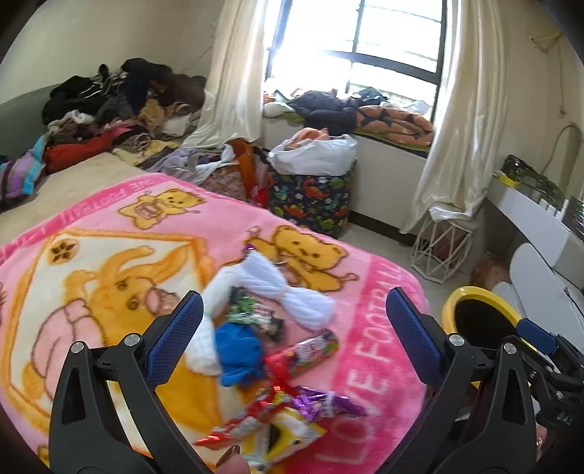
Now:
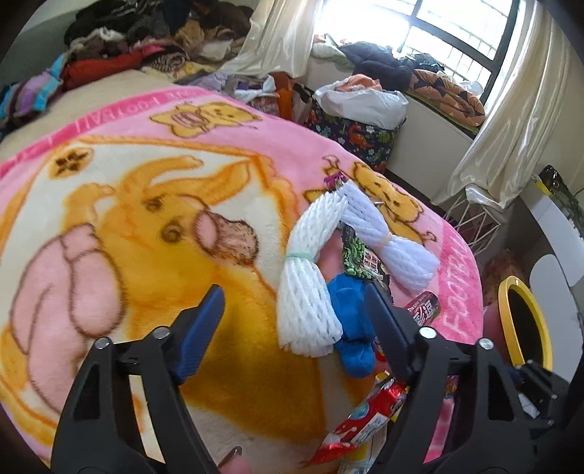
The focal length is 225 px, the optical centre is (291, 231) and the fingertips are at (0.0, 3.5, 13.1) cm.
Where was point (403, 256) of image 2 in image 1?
[295, 303]
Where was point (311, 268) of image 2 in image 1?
[205, 320]
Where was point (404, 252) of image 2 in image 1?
[297, 299]
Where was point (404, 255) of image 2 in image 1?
[297, 302]
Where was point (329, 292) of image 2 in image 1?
[216, 334]
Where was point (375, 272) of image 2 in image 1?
[263, 318]
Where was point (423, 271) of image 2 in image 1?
[316, 313]
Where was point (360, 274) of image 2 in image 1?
[240, 322]
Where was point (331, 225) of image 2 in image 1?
[223, 290]
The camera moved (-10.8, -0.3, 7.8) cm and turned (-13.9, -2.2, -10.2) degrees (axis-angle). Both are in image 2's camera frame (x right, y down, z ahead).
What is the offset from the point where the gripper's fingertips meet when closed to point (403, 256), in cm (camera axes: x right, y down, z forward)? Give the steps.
Match in image 1: (295, 303)
Lens distortion: too large to triangulate
Depth by eye ≈ 21.0 cm
Right of the camera ≈ 11.4 cm
Down from the camera ≈ 2.6 cm
Offset = (right, down, depth) - fingertips = (11.4, 2.6, 21.0) - (0.0, 3.5, 13.1) = (11.4, -0.9, 7.9) cm
If I closed now, would that point be between the fingertips? no
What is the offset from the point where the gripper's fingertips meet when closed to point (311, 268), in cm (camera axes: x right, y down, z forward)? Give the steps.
Match in image 1: (205, 320)
Lens distortion: too large to triangulate
Depth by eye ≈ 15.2 cm
Right of the camera = (x - centre x) * depth / focal length = (311 - 291) * 15.2 / 225 = 1.4 cm
Down from the camera = (y - centre y) * depth / focal length = (268 - 231) * 15.2 / 225 = 2.5 cm
Offset = (right, down, depth) - fingertips = (1.4, 2.5, 15.2) - (0.0, 3.5, 13.1) = (1.4, -1.0, 2.1) cm
If I closed now, would that point be between the fingertips? no
